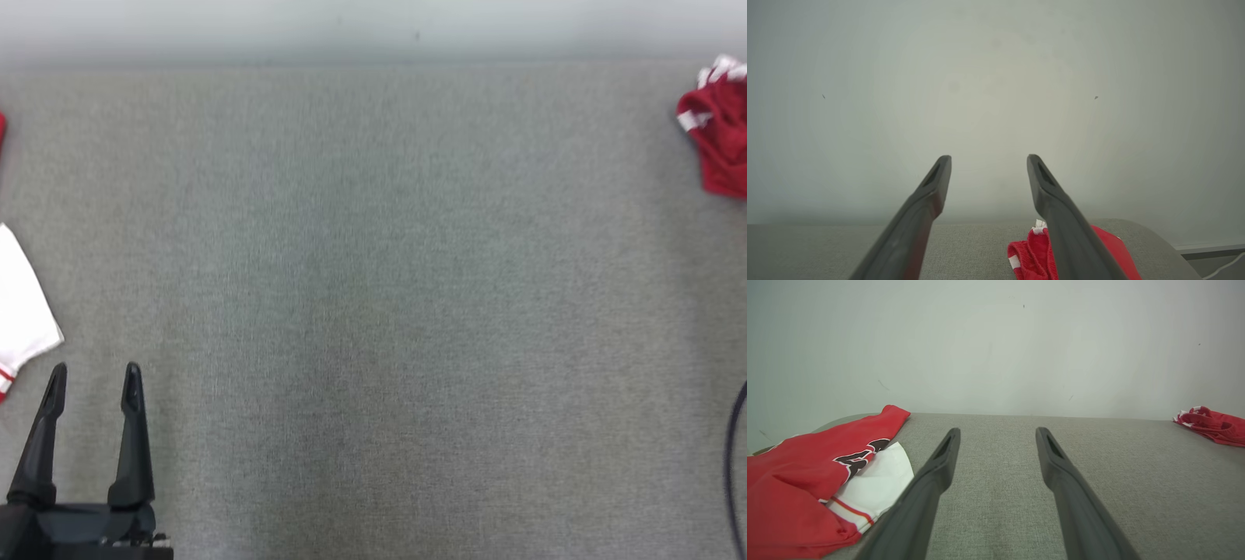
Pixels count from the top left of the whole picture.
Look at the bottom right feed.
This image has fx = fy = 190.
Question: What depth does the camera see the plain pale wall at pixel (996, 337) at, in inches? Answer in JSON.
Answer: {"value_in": 19.6}

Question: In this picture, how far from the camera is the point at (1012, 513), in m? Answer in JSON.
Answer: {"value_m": 0.192}

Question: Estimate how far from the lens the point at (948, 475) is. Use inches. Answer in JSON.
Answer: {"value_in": 3.2}

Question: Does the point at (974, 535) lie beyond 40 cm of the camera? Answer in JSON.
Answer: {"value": false}

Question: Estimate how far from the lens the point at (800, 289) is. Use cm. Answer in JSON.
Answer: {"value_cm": 42.5}

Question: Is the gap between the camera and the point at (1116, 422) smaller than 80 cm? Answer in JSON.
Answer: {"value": true}

